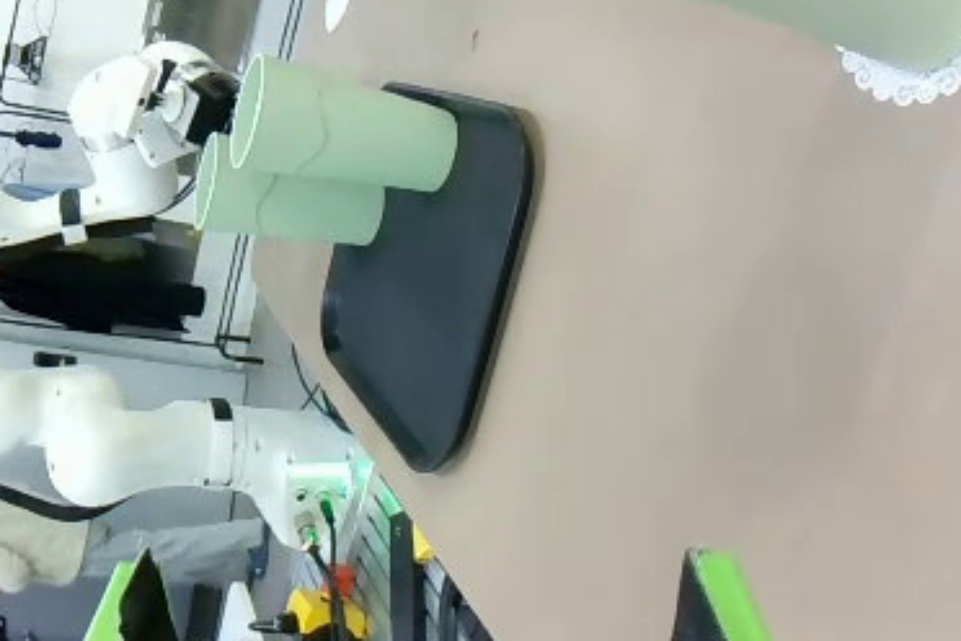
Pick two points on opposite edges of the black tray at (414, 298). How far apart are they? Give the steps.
True size ≈ 26.4 cm
Edges: (381, 424), (468, 99)
Size in pixels = √((468 - 381)² + (424 - 99)²) = 336 px
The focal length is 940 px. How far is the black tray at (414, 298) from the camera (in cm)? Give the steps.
Distance = focal length × true size / size in pixels = 940 × 26.4 / 336 = 73.9 cm
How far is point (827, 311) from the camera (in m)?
0.355
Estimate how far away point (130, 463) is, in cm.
106.9
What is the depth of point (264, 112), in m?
0.631
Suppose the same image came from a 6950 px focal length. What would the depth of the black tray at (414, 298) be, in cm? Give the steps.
Distance = focal length × true size / size in pixels = 6950 × 26.4 / 336 = 546.1 cm
